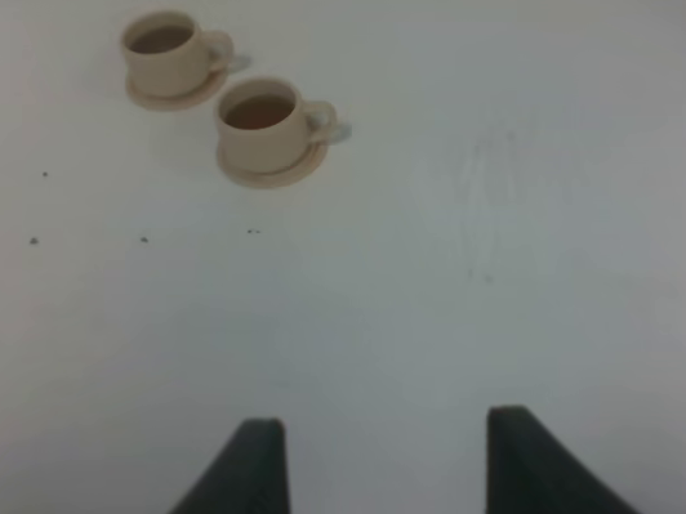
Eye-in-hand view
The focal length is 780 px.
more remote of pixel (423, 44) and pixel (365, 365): pixel (423, 44)
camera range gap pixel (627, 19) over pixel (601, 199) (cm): 11.3
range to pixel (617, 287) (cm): 42.9
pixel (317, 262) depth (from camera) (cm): 46.3
